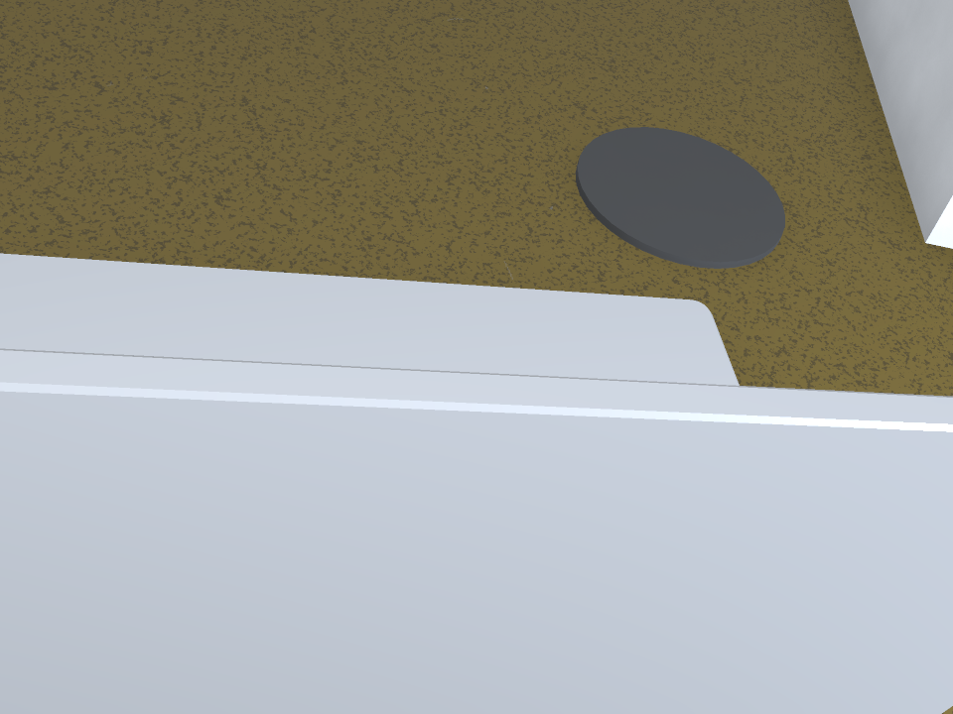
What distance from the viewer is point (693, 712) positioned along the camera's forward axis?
14.03 inches

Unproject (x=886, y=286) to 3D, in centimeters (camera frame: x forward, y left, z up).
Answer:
(60.8, -19.2, 3.3)

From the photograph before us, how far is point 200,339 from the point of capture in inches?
18.58

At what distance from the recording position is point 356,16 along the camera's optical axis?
680 millimetres

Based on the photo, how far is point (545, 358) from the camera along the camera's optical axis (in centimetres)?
50.4

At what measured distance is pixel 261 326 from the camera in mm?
483

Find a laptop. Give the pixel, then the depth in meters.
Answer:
(447,506), 0.244 meters

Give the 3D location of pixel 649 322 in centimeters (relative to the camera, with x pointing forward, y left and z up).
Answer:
(53.3, -7.1, 1.4)

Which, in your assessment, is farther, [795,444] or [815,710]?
[815,710]

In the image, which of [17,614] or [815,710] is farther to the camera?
[815,710]

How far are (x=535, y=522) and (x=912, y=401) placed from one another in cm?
7.4

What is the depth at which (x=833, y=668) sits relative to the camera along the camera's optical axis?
33.9cm

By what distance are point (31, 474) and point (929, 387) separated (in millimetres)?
435

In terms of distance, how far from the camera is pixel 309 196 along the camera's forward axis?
564 mm

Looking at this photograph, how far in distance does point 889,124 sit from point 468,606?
521mm

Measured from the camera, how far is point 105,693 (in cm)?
30.3

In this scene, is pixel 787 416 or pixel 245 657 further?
pixel 245 657
